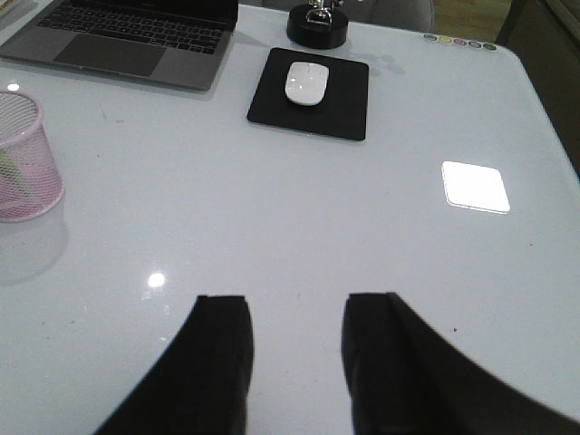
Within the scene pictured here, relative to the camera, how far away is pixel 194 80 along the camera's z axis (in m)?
0.641

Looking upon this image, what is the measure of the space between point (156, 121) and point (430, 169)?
36.2 centimetres

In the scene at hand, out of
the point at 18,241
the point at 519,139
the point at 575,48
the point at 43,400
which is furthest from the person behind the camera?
the point at 575,48

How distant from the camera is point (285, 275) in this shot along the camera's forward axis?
17.52 inches

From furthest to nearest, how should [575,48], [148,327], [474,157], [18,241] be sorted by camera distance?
1. [575,48]
2. [474,157]
3. [18,241]
4. [148,327]

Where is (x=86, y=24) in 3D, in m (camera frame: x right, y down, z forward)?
(-0.315, -0.285, 0.706)

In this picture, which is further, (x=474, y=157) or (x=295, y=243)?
(x=474, y=157)

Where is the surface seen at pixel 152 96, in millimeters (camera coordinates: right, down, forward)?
(-185, -152, 618)

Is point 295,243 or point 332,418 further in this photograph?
point 295,243

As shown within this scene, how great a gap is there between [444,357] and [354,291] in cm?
36.3

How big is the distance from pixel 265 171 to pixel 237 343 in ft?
1.501

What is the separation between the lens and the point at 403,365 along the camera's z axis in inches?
3.42

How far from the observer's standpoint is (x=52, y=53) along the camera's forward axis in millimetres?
642

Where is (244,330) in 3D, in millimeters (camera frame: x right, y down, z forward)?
(-10, 28, 100)

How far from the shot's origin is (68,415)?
339mm

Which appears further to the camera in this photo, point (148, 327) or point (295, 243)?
point (295, 243)

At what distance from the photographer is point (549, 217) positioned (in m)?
0.543

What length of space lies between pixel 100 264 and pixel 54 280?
40 millimetres

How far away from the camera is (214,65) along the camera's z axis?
2.198 feet

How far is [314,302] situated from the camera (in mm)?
427

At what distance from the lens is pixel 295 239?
477mm

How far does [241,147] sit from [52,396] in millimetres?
336

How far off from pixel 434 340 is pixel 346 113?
1.884ft
